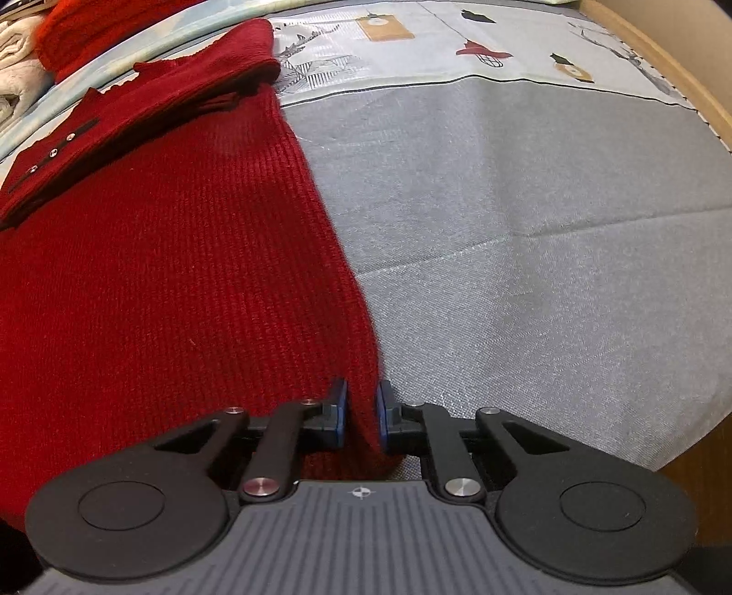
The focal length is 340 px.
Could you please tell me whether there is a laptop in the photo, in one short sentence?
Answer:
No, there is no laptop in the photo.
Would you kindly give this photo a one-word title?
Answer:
Laundry
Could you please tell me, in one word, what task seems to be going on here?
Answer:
Folding
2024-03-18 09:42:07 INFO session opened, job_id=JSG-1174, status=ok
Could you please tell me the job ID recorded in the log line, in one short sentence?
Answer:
The job ID is JSG-1174.
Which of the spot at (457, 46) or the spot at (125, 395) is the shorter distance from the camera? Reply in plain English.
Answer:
Between the spot at (457, 46) and the spot at (125, 395), the one that comes first in depth is the spot at (125, 395).
